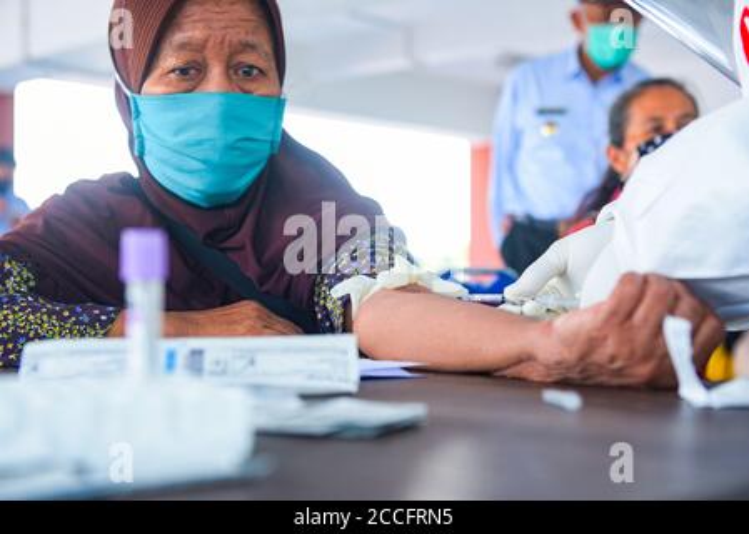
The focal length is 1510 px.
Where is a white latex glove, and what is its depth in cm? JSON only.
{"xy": [559, 274], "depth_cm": 133.9}
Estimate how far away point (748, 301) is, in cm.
117.2
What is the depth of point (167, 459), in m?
0.853
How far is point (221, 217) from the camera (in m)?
1.644
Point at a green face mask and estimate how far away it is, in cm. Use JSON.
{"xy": [611, 44], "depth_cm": 311.5}
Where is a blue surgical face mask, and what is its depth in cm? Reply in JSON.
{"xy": [207, 142], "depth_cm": 166.3}
